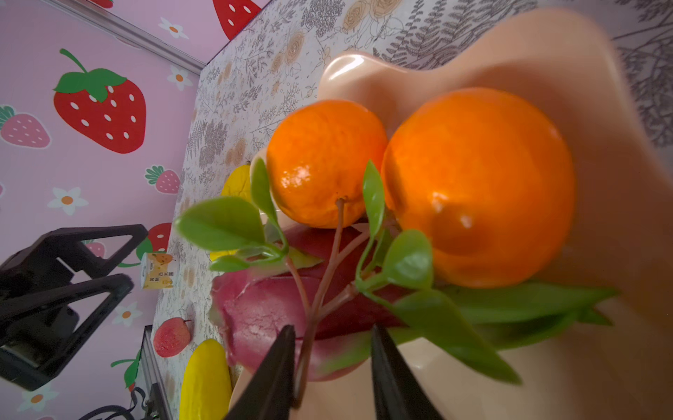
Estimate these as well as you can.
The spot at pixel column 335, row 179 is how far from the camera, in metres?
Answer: 0.102 metres
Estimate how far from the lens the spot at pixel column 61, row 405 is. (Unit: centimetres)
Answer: 58.6 centimetres
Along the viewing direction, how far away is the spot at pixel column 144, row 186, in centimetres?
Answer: 64.7 centimetres
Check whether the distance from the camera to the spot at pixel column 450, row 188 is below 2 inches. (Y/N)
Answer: N
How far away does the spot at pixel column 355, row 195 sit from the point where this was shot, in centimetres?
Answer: 10.7 centimetres
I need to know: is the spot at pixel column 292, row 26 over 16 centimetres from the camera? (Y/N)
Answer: Y
